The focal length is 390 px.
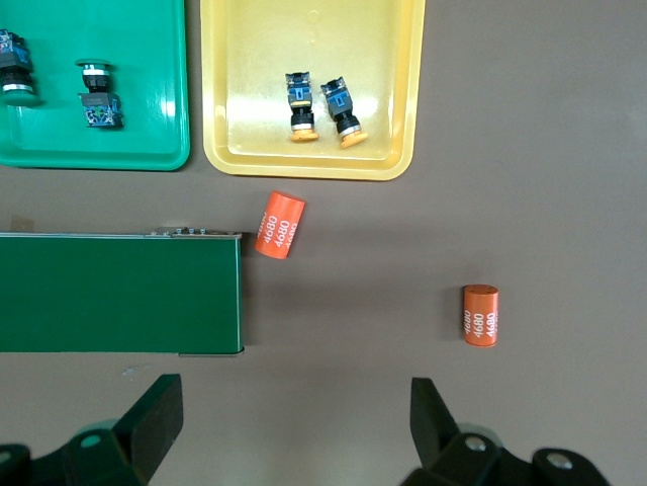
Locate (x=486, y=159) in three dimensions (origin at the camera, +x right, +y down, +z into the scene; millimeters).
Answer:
(220, -117, 533)

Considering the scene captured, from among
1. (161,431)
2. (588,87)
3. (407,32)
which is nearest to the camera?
(161,431)

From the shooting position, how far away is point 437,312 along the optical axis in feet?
1.896

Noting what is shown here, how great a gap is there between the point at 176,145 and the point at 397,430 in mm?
537

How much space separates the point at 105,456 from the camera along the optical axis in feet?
0.328

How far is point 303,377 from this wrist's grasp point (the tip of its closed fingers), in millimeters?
450

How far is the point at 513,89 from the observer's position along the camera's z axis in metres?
0.515

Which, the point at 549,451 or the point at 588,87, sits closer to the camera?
the point at 549,451

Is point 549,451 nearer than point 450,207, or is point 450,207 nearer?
point 549,451

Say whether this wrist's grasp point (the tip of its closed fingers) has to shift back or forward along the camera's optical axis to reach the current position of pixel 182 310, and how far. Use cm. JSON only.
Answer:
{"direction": "forward", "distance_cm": 32.6}

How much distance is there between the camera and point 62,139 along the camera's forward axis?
19.89 inches

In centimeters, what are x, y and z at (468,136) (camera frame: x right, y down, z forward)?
(19.2, -14.6, 52.6)

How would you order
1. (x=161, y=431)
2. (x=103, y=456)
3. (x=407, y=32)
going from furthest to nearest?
1. (x=407, y=32)
2. (x=161, y=431)
3. (x=103, y=456)

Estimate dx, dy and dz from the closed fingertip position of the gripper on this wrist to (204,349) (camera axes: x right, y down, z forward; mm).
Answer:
(-146, 76, 339)

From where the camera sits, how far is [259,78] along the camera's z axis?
19.70 inches

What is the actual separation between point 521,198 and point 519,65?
0.176 m

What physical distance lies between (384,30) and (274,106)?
0.169 meters

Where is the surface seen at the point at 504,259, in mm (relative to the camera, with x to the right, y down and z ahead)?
(259, 22, 565)

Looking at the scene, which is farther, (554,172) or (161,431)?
(554,172)

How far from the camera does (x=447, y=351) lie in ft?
1.944

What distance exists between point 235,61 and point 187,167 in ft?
0.491

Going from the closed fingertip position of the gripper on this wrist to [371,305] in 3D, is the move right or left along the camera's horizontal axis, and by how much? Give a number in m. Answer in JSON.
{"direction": "right", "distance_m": 0.077}

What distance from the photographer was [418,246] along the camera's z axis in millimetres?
555

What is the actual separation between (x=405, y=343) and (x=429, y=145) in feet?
0.949

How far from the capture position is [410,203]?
0.542 m

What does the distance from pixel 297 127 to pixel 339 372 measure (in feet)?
1.177

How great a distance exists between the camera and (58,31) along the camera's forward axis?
0.480 m
